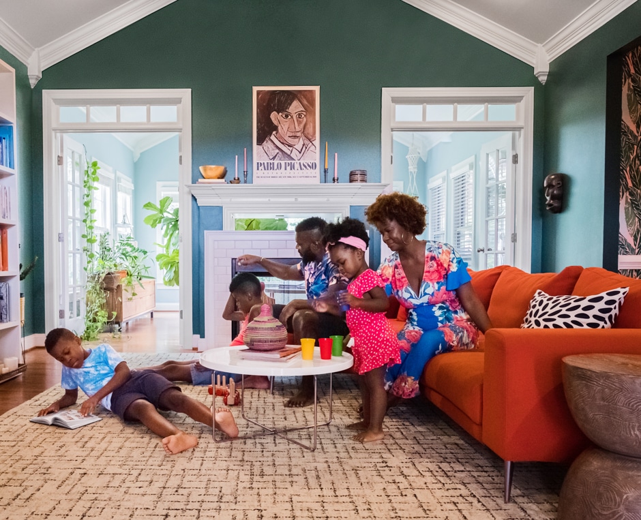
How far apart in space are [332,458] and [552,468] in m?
0.85

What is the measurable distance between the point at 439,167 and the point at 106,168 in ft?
16.1

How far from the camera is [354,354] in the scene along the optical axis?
2.27 metres

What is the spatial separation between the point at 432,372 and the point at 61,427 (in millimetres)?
1770

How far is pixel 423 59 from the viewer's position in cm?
452

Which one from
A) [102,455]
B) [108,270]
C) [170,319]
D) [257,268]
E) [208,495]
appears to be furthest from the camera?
[170,319]

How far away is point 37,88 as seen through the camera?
14.9 feet

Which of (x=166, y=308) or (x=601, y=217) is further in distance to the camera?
(x=166, y=308)

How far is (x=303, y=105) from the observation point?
4.50 metres

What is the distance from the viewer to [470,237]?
6359 millimetres

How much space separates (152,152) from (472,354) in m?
7.16

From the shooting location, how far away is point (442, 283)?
2408 mm

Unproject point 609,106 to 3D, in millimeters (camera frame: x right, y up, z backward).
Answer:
(2103, 1115, -3584)

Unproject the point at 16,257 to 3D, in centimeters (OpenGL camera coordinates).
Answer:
(-221, 2, -359)

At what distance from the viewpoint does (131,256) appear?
6.84m

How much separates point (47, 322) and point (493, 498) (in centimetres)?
425

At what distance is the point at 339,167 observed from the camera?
4535mm

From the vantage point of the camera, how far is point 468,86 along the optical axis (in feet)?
14.8

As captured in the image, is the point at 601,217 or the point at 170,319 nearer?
the point at 601,217

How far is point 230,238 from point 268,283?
0.52 meters

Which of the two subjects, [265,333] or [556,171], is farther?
[556,171]

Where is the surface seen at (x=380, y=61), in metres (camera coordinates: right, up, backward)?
(0.55, 1.82, -4.52)

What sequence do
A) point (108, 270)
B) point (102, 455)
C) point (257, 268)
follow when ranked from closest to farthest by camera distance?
point (102, 455)
point (257, 268)
point (108, 270)
